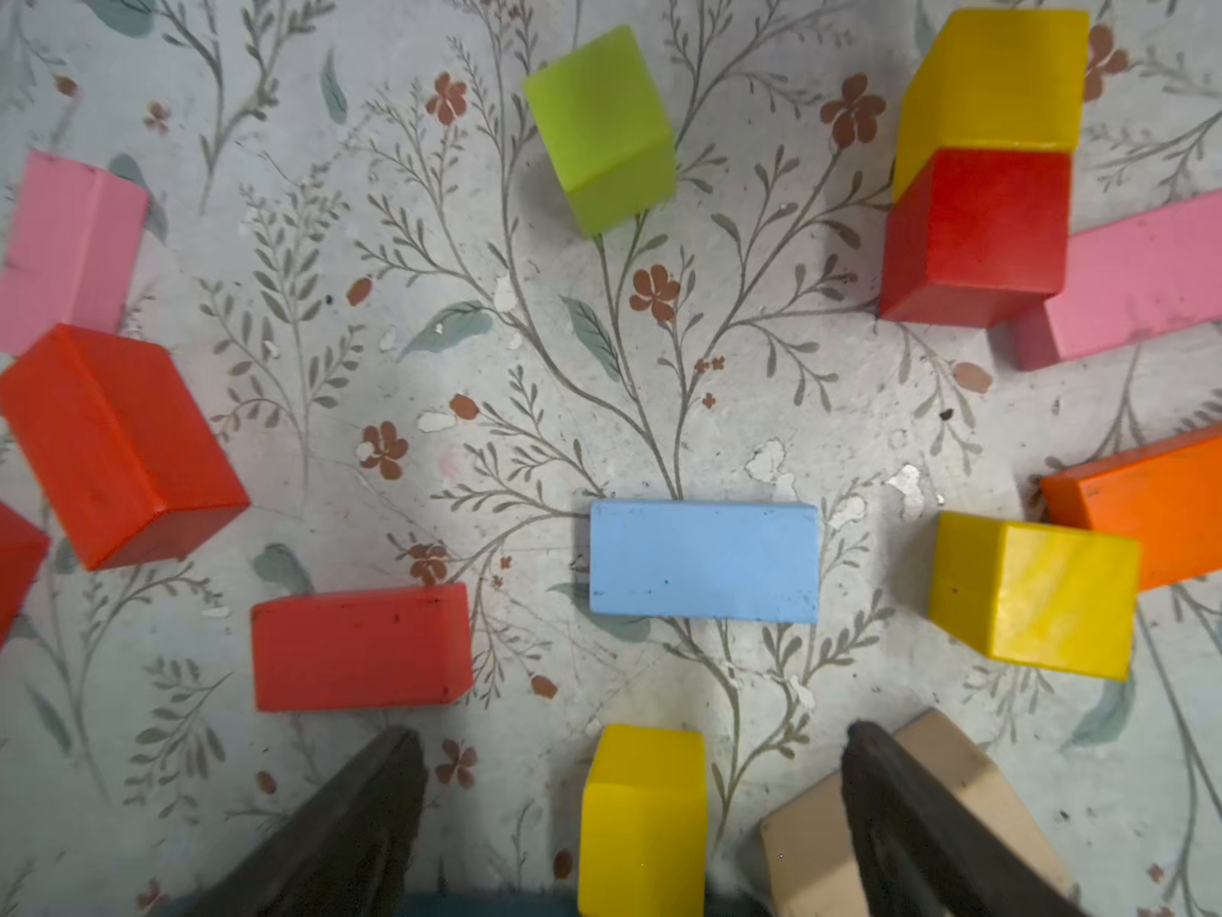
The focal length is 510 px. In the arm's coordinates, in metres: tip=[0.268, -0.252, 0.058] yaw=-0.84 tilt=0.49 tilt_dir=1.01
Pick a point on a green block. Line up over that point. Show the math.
Green block: at (595, 100)
Spot straight below the gripper: (675, 644)
Error right in the picture ≈ -0.017 m
Error up in the picture ≈ 0.132 m
Picture right, in the arm's axes = (cos(yaw), sin(yaw)) = (cos(-0.84), sin(-0.84)) = (0.667, -0.745)
Picture up, in the arm's axes = (-sin(yaw), cos(yaw)) = (0.745, 0.667)
Move = error right * picture right + error up * picture up = -0.017 * (0.667, -0.745) + 0.132 * (0.745, 0.667) = (0.087, 0.101) m
New position = tip + move = (0.268, -0.252) + (0.087, 0.101) = (0.355, -0.151) m
Length of the move = sqrt(0.087^2 + 0.101^2) = 0.133 m
Already lined up (within 0.02 m)? 0.133 >= 0.02, so no
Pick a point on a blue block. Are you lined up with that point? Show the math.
Blue block: at (681, 558)
Spot straight below the gripper: (675, 644)
Error right in the picture ≈ 0.003 m
Error up in the picture ≈ 0.024 m
Picture right, in the arm's axes = (cos(yaw), sin(yaw)) = (cos(-0.84), sin(-0.84)) = (0.667, -0.745)
Picture up, in the arm's axes = (-sin(yaw), cos(yaw)) = (0.745, 0.667)
Move = error right * picture right + error up * picture up = 0.003 * (0.667, -0.745) + 0.024 * (0.745, 0.667) = (0.020, 0.014) m
New position = tip + move = (0.268, -0.252) + (0.020, 0.014) = (0.288, -0.238) m
Length of the move = sqrt(0.020^2 + 0.014^2) = 0.024 m
Lined up (within 0.02 m)? 0.024 >= 0.02, so no
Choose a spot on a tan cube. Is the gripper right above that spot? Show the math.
Tan cube: at (803, 832)
Spot straight below the gripper: (675, 644)
Error right in the picture ≈ 0.034 m
Error up in the picture ≈ -0.041 m
Picture right, in the arm's axes = (cos(yaw), sin(yaw)) = (cos(-0.84), sin(-0.84)) = (0.667, -0.745)
Picture up, in the arm's axes = (-sin(yaw), cos(yaw)) = (0.745, 0.667)
Move = error right * picture right + error up * picture up = 0.034 * (0.667, -0.745) + (-0.041) * (0.745, 0.667) = (-0.008, -0.053) m
New position = tip + move = (0.268, -0.252) + (-0.008, -0.053) = (0.260, -0.305) m
Length of the move = sqrt((-0.008)^2 + (-0.053)^2) = 0.054 m
Lined up (within 0.02 m)? 0.054 >= 0.02, so no
